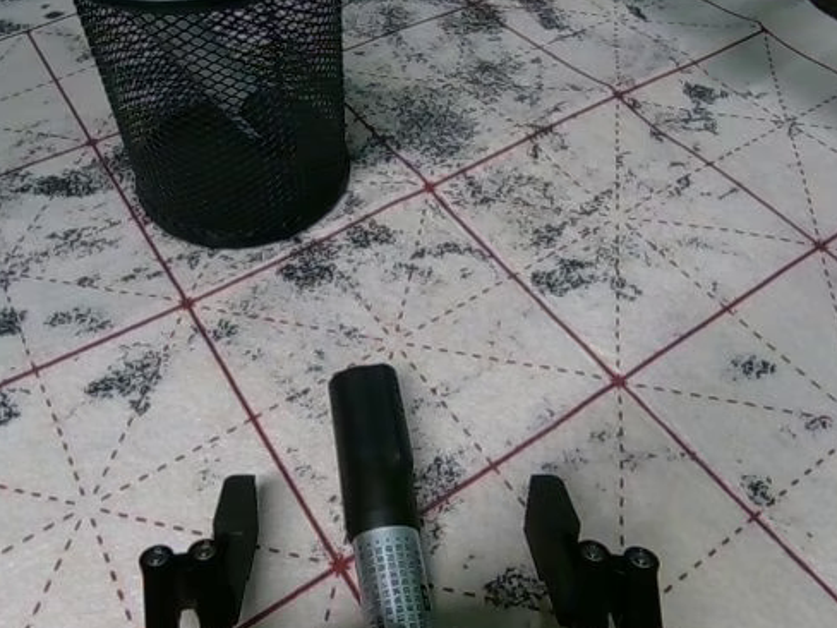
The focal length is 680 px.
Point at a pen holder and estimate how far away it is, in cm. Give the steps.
Location: (222, 64)
Edge pixels: (95, 57), (342, 61)
Apparent size = √((342 - 95)² + (61 - 57)²) = 247 px
Real size ≈ 7.4 cm
Depth = focal length × real size / apparent size = 680 × 7.4 / 247 = 20.4 cm
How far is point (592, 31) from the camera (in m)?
0.324
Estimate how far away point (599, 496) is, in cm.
18.3
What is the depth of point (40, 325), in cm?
22.0
